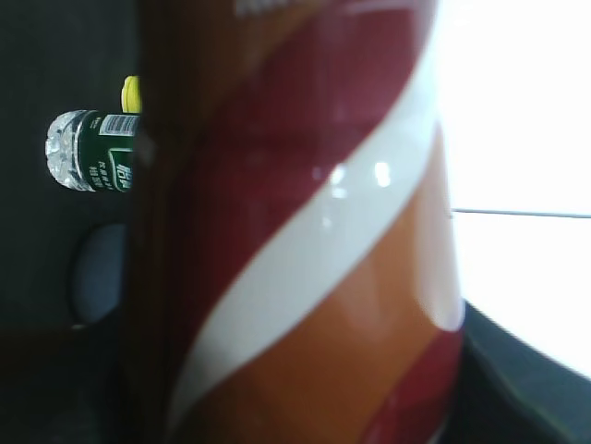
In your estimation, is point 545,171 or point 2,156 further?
point 545,171

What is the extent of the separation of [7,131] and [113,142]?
0.152 feet

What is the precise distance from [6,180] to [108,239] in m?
0.076

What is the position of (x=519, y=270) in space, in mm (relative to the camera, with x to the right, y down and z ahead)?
(246, 72, 507)

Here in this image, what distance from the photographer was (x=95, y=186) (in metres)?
0.248

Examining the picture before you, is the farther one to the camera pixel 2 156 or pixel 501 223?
pixel 501 223

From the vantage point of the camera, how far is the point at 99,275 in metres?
0.260

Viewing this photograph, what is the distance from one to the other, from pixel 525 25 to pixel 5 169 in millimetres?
507

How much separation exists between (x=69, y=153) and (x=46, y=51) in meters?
0.054

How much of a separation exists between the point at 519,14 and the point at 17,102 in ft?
1.612

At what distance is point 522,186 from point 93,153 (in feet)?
1.446

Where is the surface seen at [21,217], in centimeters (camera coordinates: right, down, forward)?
(-12.9, 0.6, 21.4)

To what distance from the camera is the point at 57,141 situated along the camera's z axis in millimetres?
238

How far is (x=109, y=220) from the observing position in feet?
0.974

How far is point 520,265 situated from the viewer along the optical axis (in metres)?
0.507

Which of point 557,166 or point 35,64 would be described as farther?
point 557,166

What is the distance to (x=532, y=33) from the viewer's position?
494mm

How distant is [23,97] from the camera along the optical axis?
21.8 cm

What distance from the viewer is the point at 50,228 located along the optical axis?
0.234 metres

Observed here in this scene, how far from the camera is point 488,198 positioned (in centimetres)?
49.8

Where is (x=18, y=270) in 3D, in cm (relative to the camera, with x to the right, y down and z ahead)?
(-12.8, 3.0, 21.0)
